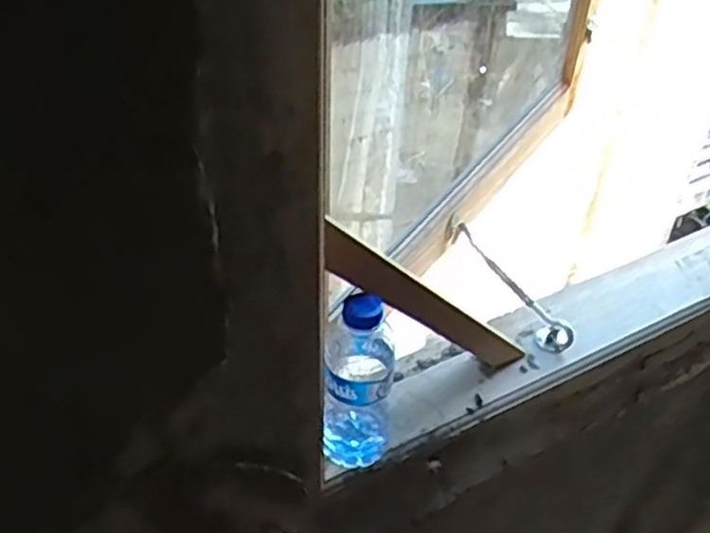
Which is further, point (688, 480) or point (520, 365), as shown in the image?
point (688, 480)

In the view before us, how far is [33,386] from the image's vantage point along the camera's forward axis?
1.222 feet

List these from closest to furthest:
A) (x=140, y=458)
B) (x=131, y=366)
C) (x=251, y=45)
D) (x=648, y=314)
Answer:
(x=251, y=45), (x=131, y=366), (x=140, y=458), (x=648, y=314)

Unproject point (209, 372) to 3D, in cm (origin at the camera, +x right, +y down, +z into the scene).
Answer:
(-8.8, 6.4, 45.4)

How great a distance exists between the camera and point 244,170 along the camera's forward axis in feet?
1.301

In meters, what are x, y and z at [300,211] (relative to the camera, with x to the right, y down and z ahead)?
(-0.032, -0.032, 0.440)

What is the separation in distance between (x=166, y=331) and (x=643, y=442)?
67.6 cm

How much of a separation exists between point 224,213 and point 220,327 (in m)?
0.072

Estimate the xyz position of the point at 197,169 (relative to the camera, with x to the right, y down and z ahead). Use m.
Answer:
(-0.077, -0.047, 0.370)

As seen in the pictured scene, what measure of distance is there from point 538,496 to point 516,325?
0.179 m

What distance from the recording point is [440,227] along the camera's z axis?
846 millimetres

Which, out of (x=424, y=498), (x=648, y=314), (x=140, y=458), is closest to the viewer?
(x=140, y=458)

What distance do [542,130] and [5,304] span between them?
0.826m

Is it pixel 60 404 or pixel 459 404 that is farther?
pixel 459 404

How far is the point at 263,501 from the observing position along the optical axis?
544 millimetres

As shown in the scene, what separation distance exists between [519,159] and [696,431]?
0.421 metres

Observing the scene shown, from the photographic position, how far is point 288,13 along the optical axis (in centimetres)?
36.6

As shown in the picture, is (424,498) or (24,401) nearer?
(24,401)

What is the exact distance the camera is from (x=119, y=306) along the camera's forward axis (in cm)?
38.4

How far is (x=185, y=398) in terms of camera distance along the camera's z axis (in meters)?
0.451

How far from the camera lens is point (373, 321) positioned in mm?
569

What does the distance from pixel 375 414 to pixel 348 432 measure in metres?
0.029

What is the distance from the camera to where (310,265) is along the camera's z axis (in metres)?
0.470
